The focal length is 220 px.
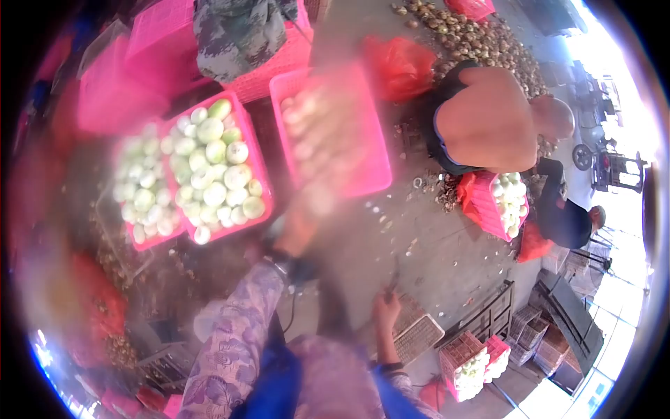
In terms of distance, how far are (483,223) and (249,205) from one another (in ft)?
4.85

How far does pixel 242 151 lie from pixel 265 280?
0.48 meters

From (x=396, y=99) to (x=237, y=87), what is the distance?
772 millimetres

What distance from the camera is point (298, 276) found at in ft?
3.93

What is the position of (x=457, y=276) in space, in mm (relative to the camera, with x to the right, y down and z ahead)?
(969, 481, 1399)

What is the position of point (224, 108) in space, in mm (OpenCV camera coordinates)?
(-400, -395, 662)

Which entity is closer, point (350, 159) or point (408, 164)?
point (350, 159)

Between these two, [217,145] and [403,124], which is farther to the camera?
[403,124]

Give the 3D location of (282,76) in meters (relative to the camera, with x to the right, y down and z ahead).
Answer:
(-0.186, -0.525, 0.681)

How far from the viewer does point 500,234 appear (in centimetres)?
115.7

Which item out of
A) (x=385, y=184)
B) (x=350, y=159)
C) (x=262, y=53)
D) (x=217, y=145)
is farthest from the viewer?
(x=385, y=184)

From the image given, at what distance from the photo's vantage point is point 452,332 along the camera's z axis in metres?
1.43

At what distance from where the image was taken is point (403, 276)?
53.10 inches

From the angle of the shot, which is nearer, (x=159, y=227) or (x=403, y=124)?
(x=159, y=227)

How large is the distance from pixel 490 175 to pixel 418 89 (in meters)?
0.67

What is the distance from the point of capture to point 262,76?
2.298ft

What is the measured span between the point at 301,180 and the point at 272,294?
25.12 inches

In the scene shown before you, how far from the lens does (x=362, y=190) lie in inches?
42.51

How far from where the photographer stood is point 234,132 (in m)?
0.68

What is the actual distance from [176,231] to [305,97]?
0.80 metres

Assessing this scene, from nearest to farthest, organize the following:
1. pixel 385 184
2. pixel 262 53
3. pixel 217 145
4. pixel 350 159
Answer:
1. pixel 262 53
2. pixel 217 145
3. pixel 350 159
4. pixel 385 184

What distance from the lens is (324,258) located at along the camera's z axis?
3.624 ft

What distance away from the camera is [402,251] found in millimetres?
1291
